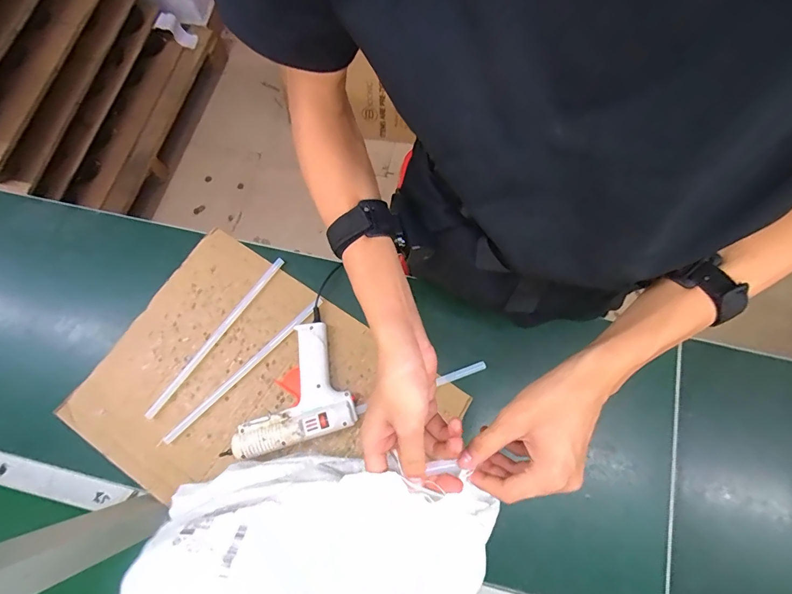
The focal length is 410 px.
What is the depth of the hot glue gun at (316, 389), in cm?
59.1
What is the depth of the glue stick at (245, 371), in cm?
61.4
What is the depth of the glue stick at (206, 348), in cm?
63.1
